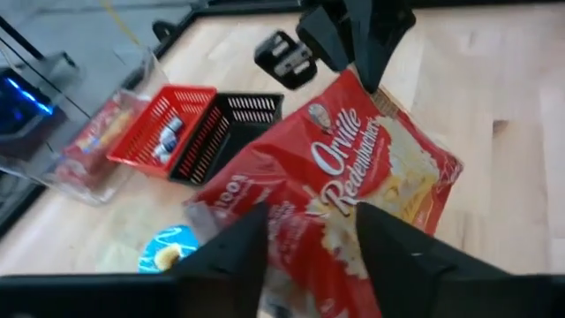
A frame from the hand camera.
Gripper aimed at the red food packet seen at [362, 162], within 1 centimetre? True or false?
false
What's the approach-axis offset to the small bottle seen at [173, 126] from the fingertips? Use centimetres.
That'd be 36.0 centimetres.
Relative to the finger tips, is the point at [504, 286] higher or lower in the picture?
In the picture, the point at [504, 286] appears lower than the finger tips.
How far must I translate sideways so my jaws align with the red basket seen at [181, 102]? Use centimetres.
It's 18.7 centimetres left.
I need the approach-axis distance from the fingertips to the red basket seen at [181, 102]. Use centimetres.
About 39.2 centimetres along the axis.
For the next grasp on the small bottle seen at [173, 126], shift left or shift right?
Left, that's it.
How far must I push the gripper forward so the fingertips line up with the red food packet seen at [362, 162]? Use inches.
1.5 inches or so.
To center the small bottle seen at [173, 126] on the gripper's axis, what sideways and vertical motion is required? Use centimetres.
Go 19.3 centimetres left and 4.9 centimetres down.
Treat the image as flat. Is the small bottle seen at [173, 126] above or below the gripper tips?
In the image, the small bottle seen at [173, 126] is above the gripper tips.
